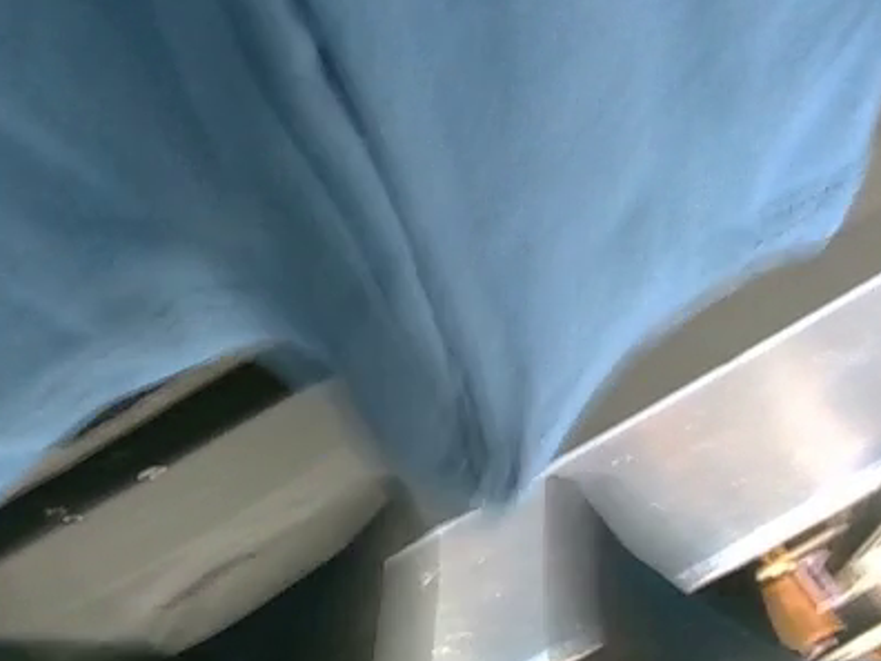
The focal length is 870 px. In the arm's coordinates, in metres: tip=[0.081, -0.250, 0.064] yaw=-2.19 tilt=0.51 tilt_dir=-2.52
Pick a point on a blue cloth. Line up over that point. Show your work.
Blue cloth: pixel (426, 139)
Where the gripper would land: (360, 276)
Offset right in the picture ~ 0.010 m
Offset up in the picture ~ 0.045 m
Picture right, in the arm's axes = (cos(yaw), sin(yaw)) = (cos(-2.19), sin(-2.19)) = (-0.580, -0.814)
Picture up, in the arm's axes = (-sin(yaw), cos(yaw)) = (0.814, -0.580)
Move = offset right * picture right + offset up * picture up = 0.010 * (-0.580, -0.814) + 0.045 * (0.814, -0.580) = (0.031, -0.034) m
Target = tip + move = (0.081, -0.250) + (0.031, -0.034) = (0.112, -0.284) m
Length of the move = sqrt(0.031**2 + (-0.034)**2) = 0.046 m
Already lined up (within 0.02 m)? 0.046 >= 0.02, so no
